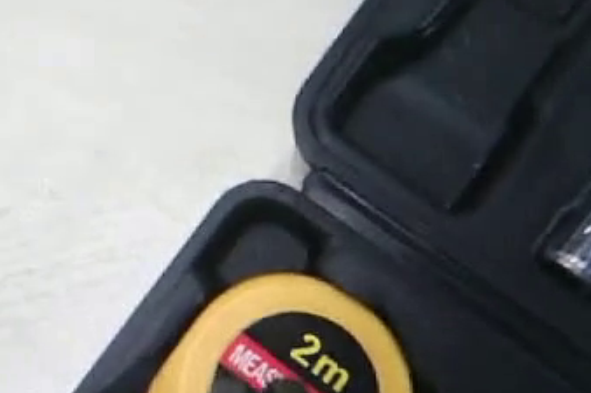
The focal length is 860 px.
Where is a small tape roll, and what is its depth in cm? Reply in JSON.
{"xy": [275, 327], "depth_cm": 20.7}
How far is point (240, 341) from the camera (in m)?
0.207
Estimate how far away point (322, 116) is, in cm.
21.6
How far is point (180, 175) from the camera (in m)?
0.242
